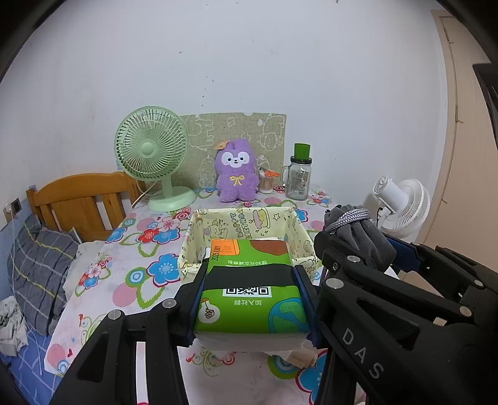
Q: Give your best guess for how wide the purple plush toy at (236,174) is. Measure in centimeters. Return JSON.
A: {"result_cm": 12.8}
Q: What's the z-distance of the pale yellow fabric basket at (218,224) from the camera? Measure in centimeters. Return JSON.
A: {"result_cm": 36.7}
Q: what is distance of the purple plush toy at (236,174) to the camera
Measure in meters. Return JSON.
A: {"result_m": 0.585}
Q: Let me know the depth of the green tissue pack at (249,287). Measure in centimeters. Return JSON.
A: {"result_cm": 9.0}
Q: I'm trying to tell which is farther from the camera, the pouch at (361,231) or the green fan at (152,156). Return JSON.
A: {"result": "green fan"}
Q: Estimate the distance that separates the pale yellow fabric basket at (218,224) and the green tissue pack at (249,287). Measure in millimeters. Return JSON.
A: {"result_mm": 285}
